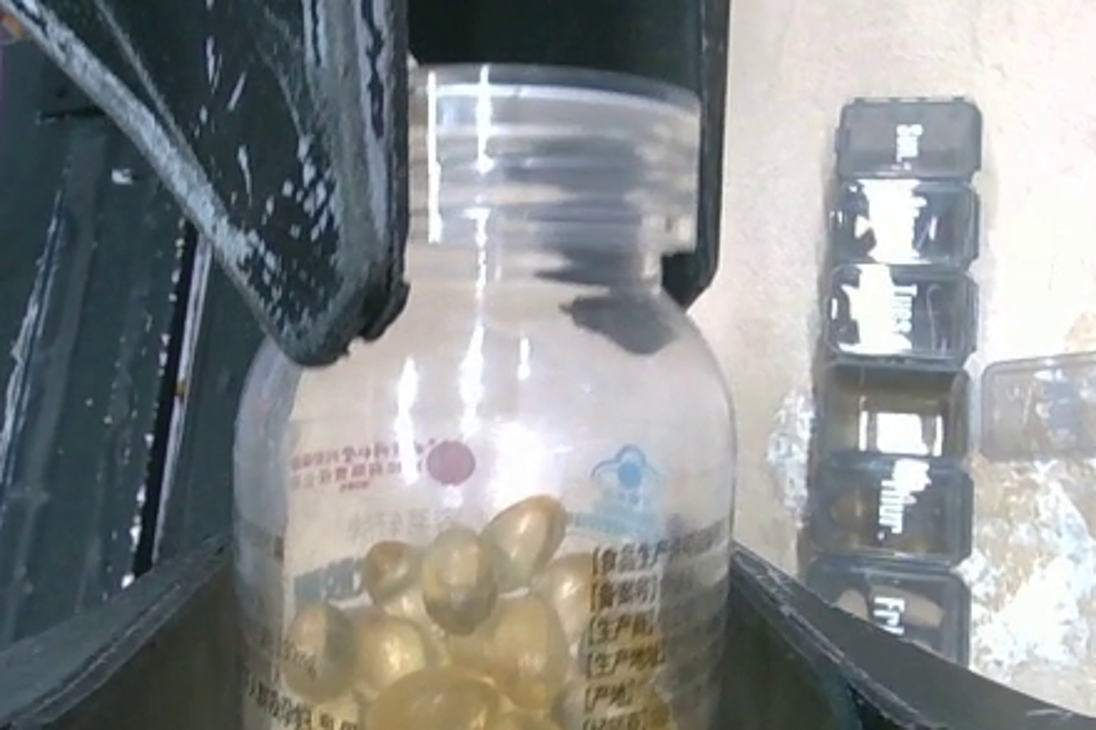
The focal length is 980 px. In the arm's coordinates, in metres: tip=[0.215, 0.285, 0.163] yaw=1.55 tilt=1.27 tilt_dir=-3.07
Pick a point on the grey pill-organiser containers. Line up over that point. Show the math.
Grey pill-organiser containers: at (895, 389)
Where the gripper would land: (463, 546)
Gap right in the image ~ 0.086 m
Gap up in the image ~ 0.075 m
Image right, in the arm's axes = (cos(yaw), sin(yaw)) = (cos(1.55), sin(1.55)) = (0.021, 1.000)
Image up, in the arm's axes = (-sin(yaw), cos(yaw)) = (-1.000, 0.021)
Move = gap right * image right + gap up * image up = 0.086 * (0.021, 1.000) + 0.075 * (-1.000, 0.021) = (-0.073, 0.088) m
Goal = tip + move = (0.215, 0.285) + (-0.073, 0.088) = (0.142, 0.373) m
Distance to move = sqrt((-0.073)**2 + 0.088**2) = 0.114 m
Lined up before moving (within 0.02 m)? 0.114 >= 0.02, so no
